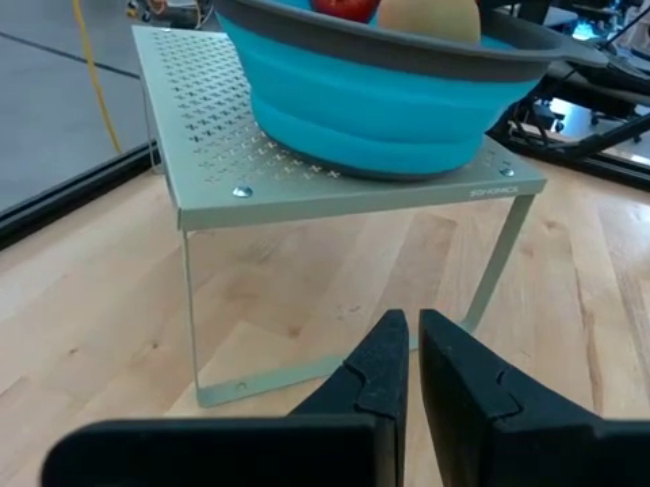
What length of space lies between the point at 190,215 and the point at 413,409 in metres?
0.20

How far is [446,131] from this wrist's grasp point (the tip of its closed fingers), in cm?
13.2

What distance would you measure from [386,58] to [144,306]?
0.889ft

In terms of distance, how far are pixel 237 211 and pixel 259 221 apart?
12 millimetres

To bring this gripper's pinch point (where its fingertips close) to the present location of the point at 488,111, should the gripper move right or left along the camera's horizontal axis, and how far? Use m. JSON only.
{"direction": "right", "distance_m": 0.058}

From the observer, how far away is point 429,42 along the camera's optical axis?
16.1cm

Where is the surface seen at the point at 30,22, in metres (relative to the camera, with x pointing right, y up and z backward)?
(-2.395, 1.811, -3.831)

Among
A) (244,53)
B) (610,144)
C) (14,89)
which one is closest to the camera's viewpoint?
(244,53)

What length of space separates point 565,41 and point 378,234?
10.75 inches

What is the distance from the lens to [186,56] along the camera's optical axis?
377mm

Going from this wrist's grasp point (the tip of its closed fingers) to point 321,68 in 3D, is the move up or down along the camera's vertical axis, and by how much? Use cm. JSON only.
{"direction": "up", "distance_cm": 9.3}

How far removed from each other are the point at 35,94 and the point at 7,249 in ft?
9.51

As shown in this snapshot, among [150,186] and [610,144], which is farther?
[610,144]

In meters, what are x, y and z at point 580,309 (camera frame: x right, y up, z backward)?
(0.251, -0.065, -0.406)

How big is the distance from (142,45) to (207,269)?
0.642ft

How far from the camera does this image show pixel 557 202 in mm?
590

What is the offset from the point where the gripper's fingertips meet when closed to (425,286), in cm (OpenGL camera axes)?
(7.5, -2.0, -30.1)

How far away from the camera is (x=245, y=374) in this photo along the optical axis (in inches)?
12.22

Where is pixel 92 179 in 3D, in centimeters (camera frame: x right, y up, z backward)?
(-23.2, 6.5, -46.5)

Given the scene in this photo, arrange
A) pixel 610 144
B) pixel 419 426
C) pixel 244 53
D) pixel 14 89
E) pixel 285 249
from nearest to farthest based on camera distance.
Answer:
pixel 244 53 < pixel 419 426 < pixel 285 249 < pixel 610 144 < pixel 14 89

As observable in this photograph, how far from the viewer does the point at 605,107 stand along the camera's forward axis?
0.96 metres

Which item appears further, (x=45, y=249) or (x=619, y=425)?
(x=45, y=249)

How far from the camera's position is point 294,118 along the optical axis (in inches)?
8.71

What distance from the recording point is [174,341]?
0.33m

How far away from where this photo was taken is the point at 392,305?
38.3 centimetres

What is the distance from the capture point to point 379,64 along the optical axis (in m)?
0.17

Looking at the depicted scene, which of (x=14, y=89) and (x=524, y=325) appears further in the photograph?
(x=14, y=89)
